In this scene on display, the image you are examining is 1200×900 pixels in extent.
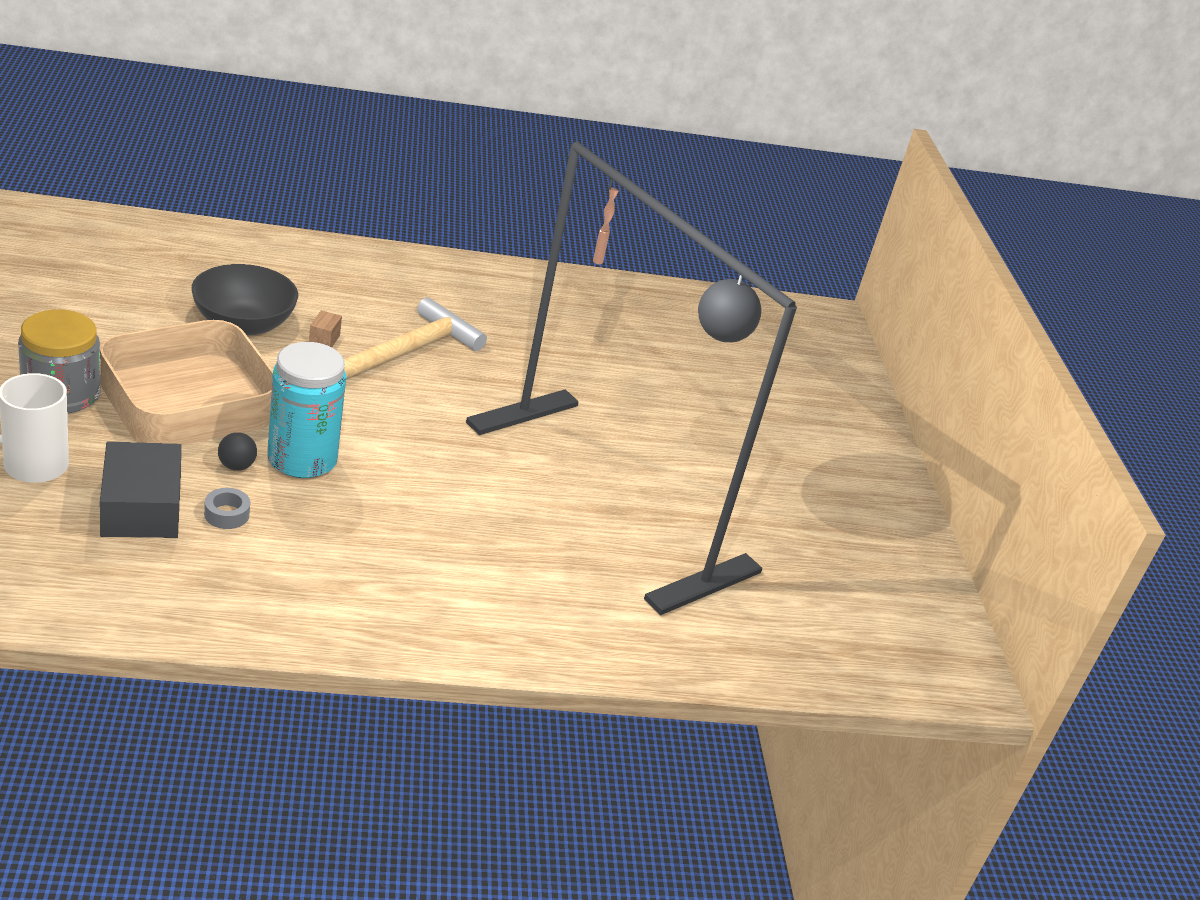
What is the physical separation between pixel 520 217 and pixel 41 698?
2.05m

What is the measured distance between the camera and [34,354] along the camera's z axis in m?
1.66

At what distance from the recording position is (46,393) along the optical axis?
5.301 feet

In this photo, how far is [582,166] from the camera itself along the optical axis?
4.30 meters

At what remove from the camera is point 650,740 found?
2.52m

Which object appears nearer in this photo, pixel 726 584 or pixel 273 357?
pixel 726 584

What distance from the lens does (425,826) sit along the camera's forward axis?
228.7 cm

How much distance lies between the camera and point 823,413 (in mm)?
2032

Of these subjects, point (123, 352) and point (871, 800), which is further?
point (871, 800)

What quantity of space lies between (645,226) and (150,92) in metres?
1.47

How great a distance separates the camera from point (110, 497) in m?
1.54

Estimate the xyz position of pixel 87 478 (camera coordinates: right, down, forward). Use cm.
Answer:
(-57.7, 3.2, 163.1)

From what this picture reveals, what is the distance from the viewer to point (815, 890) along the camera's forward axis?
7.284 ft

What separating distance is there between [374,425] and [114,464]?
341 mm

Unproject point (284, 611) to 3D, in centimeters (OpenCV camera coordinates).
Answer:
(-33.2, 17.0, 152.5)

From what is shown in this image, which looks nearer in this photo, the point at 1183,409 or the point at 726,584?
the point at 726,584

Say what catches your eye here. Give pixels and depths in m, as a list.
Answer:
- box (140, 490): 1.556 m
- hammer (418, 338): 1.949 m

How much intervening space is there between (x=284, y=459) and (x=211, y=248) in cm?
52.4
